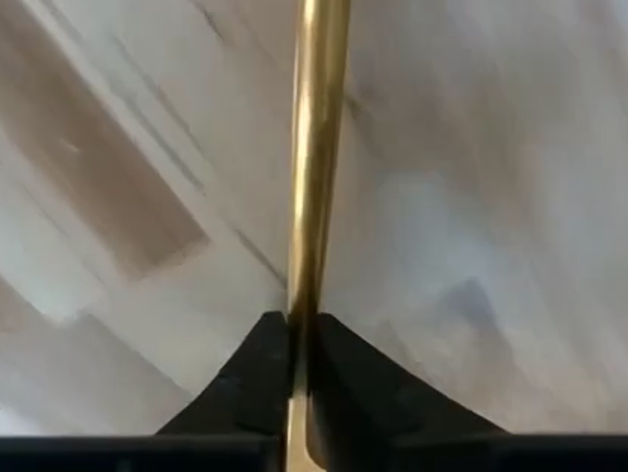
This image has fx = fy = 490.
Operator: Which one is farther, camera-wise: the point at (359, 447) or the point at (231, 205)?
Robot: The point at (231, 205).
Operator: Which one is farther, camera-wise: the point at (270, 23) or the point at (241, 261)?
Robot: The point at (241, 261).
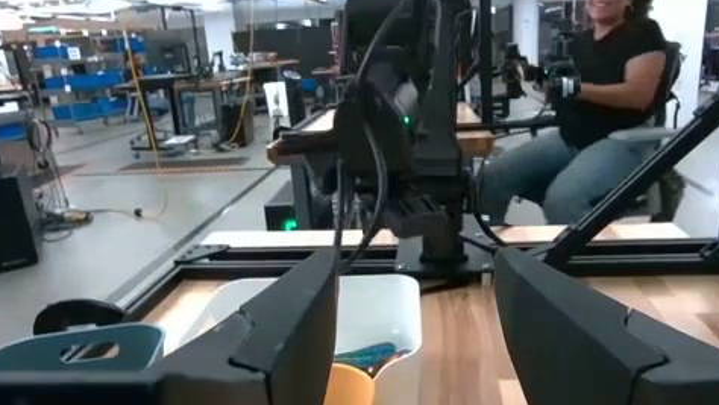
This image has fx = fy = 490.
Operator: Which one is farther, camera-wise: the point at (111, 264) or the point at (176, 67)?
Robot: The point at (176, 67).
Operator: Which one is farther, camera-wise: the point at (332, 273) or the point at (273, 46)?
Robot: The point at (273, 46).
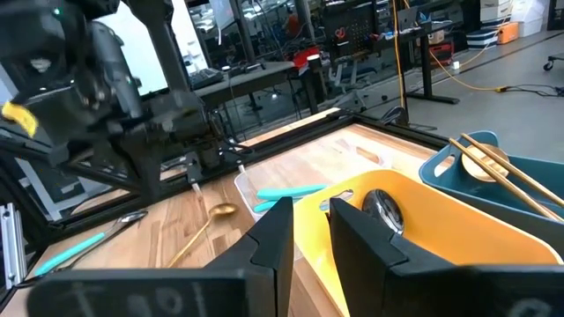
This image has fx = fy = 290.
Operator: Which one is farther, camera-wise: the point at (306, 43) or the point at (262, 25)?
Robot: The point at (262, 25).
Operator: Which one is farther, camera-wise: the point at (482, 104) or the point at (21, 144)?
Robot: The point at (482, 104).
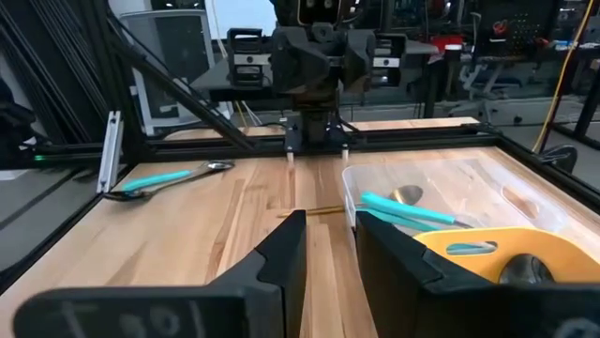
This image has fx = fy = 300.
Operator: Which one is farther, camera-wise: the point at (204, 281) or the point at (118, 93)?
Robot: The point at (118, 93).
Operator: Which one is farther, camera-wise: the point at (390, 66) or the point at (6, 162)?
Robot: The point at (6, 162).
